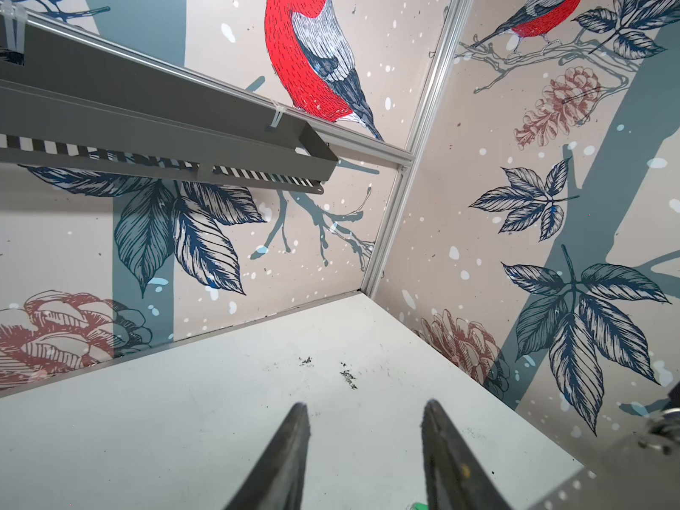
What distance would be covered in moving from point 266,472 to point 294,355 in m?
0.560

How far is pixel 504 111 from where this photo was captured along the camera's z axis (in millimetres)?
632

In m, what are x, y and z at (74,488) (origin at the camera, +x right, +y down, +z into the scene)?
(-0.288, 0.239, 0.347)

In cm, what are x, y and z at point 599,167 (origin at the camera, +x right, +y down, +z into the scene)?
(51.0, -16.0, 51.7)

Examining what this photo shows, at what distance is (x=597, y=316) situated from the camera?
544mm

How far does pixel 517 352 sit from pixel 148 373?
2.475ft

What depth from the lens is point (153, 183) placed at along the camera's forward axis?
0.464m

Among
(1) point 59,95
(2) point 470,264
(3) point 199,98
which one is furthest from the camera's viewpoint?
(2) point 470,264

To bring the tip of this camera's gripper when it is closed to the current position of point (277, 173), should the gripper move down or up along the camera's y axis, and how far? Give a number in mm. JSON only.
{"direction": "up", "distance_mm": 154}

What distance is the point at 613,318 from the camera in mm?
528

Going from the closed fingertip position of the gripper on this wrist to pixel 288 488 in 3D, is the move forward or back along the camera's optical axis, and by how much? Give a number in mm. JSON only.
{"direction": "back", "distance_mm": 21}

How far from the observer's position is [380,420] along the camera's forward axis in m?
0.517

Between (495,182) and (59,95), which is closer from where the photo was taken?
(59,95)

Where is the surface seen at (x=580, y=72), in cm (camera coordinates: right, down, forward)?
(47.9, -34.0, 52.3)

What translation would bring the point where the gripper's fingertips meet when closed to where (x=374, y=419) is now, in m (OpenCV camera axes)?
(0.057, 0.226, 0.421)

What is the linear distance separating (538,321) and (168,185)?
0.780 metres

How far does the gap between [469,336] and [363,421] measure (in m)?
0.394

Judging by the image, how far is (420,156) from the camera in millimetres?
801

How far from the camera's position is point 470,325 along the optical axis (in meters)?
0.739

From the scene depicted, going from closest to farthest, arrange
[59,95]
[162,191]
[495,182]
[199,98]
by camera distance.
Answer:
[59,95], [199,98], [162,191], [495,182]

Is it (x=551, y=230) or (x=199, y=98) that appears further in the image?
(x=551, y=230)

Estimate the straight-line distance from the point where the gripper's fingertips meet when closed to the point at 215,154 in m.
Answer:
0.322

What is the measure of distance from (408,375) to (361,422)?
0.181 m

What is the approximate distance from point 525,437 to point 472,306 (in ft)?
0.922

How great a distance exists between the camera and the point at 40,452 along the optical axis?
1.208ft

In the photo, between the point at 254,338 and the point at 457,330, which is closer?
the point at 254,338

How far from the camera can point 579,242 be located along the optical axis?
0.552 metres
